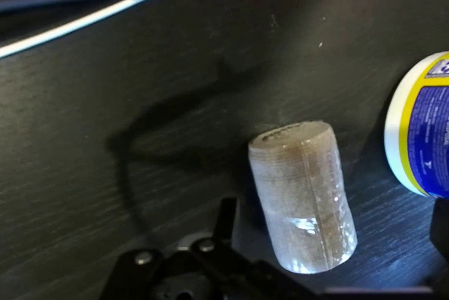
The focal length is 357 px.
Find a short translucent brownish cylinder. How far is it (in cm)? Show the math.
Pixel: (303, 200)
Opposite edges: (286, 125), (321, 271)
Apparent span = √((321 - 286)² + (271 - 125)²) = 150 px
Real span ≈ 8.7 cm
Depth = focal length × real span / apparent span = 357 × 8.7 / 150 = 20.7 cm
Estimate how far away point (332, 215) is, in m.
0.197
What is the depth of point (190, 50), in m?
0.197
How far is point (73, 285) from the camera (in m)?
0.194
